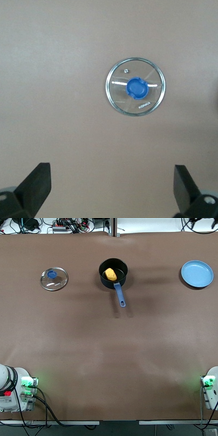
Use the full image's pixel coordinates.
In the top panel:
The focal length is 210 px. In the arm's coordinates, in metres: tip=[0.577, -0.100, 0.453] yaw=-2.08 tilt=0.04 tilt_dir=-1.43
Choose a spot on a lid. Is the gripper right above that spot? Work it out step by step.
Lid: at (135, 86)
Going straight down, the gripper lands at: (117, 109)
Gap right in the picture ≈ 0.049 m
Gap up in the picture ≈ 0.068 m
Picture right, in the arm's axes = (cos(yaw), sin(yaw)) = (cos(-2.08), sin(-2.08)) = (-0.487, -0.873)
Picture up, in the arm's axes = (-sin(yaw), cos(yaw)) = (0.873, -0.487)
Move = gap right * picture right + gap up * picture up = 0.049 * (-0.487, -0.873) + 0.068 * (0.873, -0.487) = (0.036, -0.076) m
Goal = tip + move = (0.577, -0.100) + (0.036, -0.076) = (0.613, -0.176) m
Distance to move = sqrt(0.036^2 + (-0.076)^2) = 0.084 m
Lined up (within 0.02 m)? 0.084 >= 0.02, so no
